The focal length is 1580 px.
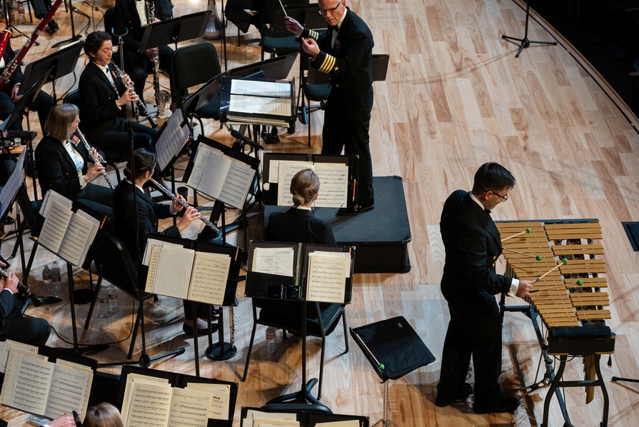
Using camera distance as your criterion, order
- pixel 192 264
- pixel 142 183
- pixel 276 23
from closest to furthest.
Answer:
pixel 192 264 → pixel 142 183 → pixel 276 23

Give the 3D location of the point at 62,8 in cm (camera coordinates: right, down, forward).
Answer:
(-308, -246, 1894)

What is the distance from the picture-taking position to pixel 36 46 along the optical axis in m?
17.2

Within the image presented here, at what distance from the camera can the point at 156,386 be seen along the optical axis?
722 cm

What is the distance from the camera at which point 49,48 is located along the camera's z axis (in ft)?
56.1

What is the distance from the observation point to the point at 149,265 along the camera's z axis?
27.2ft

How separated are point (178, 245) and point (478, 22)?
33.4 ft

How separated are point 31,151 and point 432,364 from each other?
302cm

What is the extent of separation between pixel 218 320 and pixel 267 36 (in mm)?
5531

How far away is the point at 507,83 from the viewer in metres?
15.5

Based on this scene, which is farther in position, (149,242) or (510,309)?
(510,309)

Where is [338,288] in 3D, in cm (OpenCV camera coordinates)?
(9, 38, 801)

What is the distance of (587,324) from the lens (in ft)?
27.6

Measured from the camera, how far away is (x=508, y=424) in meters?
8.96

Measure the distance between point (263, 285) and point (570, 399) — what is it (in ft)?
7.29

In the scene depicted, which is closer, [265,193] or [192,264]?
[192,264]

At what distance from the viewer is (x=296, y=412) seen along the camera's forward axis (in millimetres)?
6991

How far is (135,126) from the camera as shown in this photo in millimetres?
12846

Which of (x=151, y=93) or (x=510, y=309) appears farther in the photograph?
(x=151, y=93)

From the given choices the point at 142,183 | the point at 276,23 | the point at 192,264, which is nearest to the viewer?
the point at 192,264

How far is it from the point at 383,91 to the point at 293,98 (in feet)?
14.1

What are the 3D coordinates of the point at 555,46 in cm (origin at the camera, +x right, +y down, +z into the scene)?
(250, -177, 1676)

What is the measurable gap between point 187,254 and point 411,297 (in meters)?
2.90
